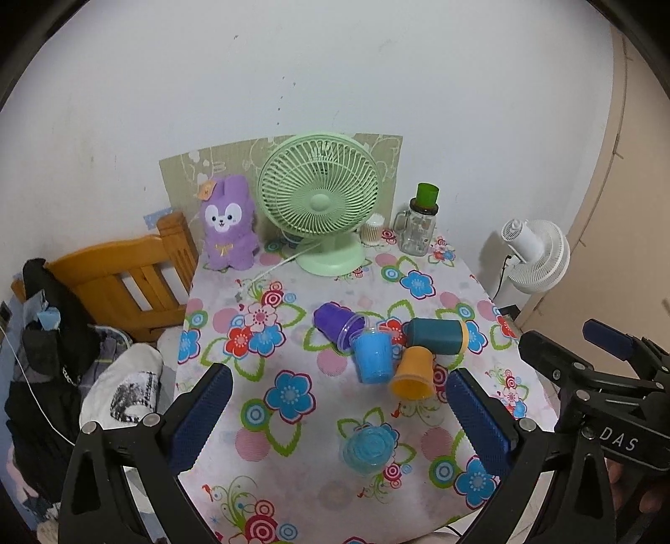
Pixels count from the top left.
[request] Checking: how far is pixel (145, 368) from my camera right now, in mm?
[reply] 520 millimeters
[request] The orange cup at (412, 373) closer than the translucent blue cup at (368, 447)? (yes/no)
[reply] no
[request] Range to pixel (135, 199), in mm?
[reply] 478 millimeters
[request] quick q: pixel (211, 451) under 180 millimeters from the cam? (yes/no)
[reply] no
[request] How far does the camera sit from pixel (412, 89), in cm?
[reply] 45.5 centimeters
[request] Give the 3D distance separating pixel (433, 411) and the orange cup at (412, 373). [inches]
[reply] 3.9 inches
